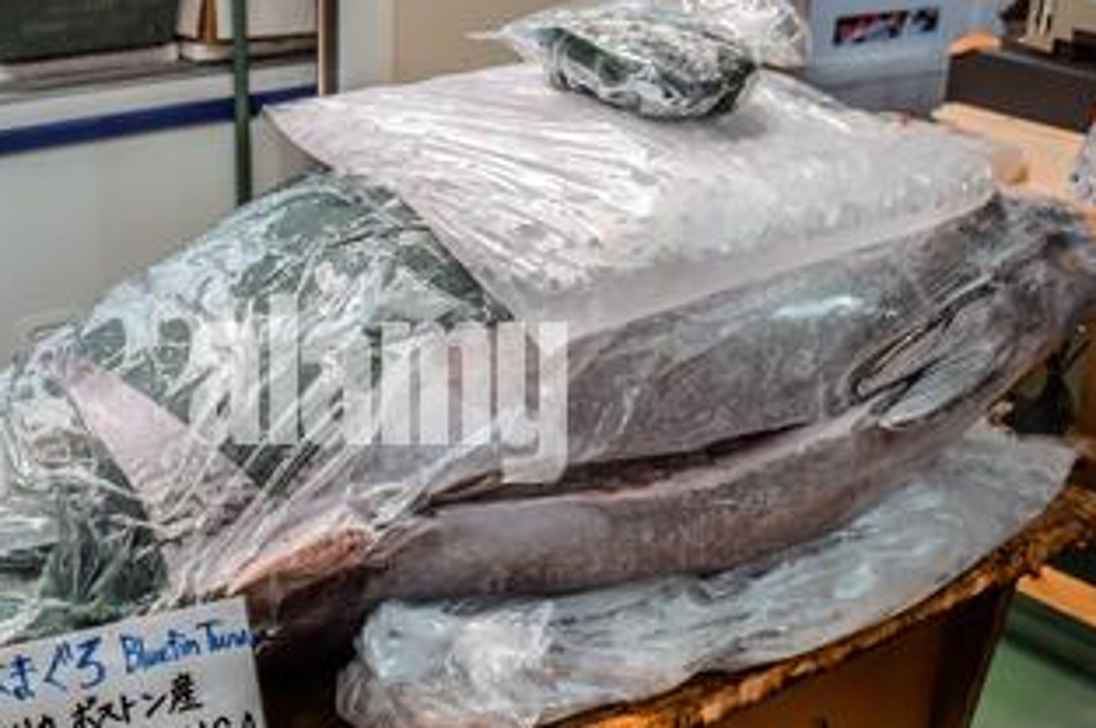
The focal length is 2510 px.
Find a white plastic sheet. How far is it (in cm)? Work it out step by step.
Pixel: (639, 187)
Endpoints: (274, 117), (982, 201)
Size in the image = √((982 − 274)² + (201 − 117)²) = 713 px
True size ≈ 79.5 cm
Distance from the camera = focal length × true size / size in the image = 2510 × 79.5 / 713 = 279.9 cm
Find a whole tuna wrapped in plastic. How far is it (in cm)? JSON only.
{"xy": [362, 313], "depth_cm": 271.9}
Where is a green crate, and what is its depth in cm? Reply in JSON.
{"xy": [33, 5], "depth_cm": 452.8}
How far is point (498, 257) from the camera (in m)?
2.701
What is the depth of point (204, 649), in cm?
260.4
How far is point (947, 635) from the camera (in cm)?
322.2
